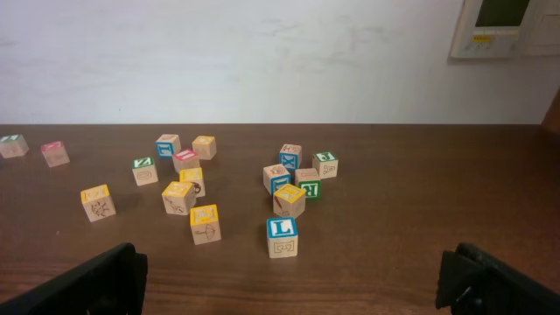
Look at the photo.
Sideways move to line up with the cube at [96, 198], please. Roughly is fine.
Left: 0.23 meters.
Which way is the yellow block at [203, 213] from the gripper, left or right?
Left.
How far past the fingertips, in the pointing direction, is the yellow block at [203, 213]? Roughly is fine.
0.20 meters.
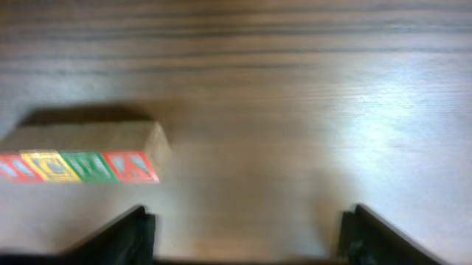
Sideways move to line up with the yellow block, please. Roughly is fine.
Left: 0.13 meters.
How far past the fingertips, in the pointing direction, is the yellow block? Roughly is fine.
0.07 meters.
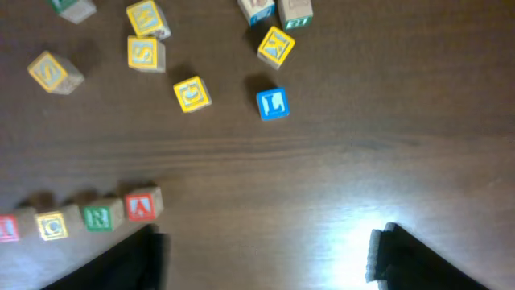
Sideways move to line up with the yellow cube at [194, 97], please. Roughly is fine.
Left: 0.07 meters.
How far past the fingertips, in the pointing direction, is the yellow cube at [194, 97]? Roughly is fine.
0.21 meters.
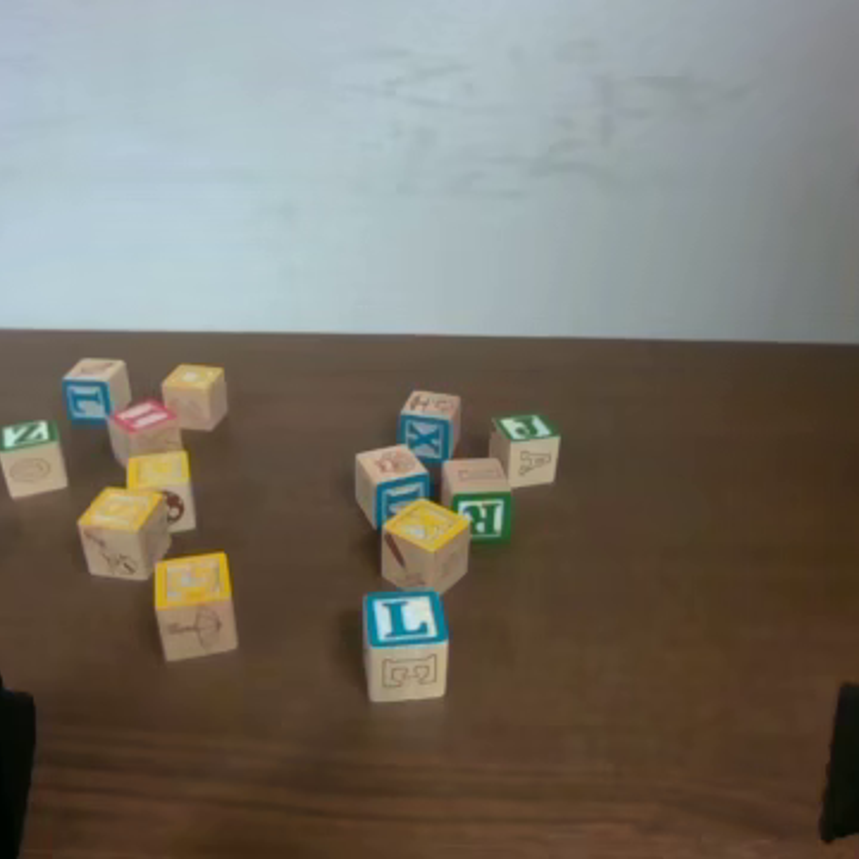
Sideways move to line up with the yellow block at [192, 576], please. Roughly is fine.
Left: 0.09 meters.
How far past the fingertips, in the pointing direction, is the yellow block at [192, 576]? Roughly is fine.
0.20 meters.
